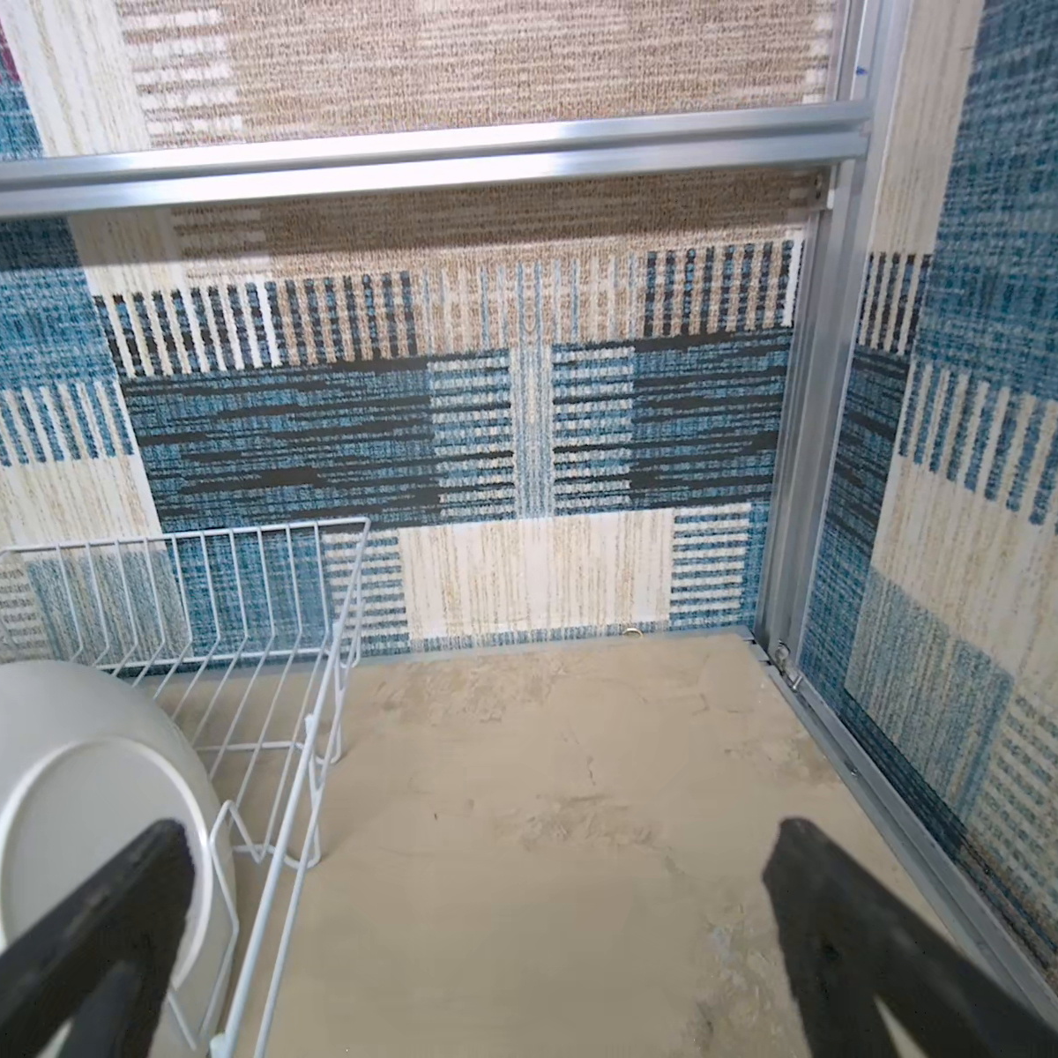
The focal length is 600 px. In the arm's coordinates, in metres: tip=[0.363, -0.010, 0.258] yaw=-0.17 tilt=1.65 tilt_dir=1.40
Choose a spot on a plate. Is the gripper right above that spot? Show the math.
Plate: at (29, 769)
Where the gripper would land: below the picture
Gap right in the picture ≈ -0.197 m
Gap up in the picture ≈ 0.123 m
Picture right, in the arm's axes = (cos(yaw), sin(yaw)) = (cos(-0.17), sin(-0.17)) = (0.986, -0.169)
Picture up, in the arm's axes = (-sin(yaw), cos(yaw)) = (0.169, 0.986)
Move = gap right × picture right + gap up × picture up = -0.197 × (0.986, -0.169) + 0.123 × (0.169, 0.986) = (-0.173, 0.155) m
Goal = tip + move = (0.363, -0.010) + (-0.173, 0.155) = (0.190, 0.145) m
Length of the move = √((-0.173)² + 0.155²) = 0.232 m
Lined up (within 0.02 m)? 0.232 ≥ 0.02, so no
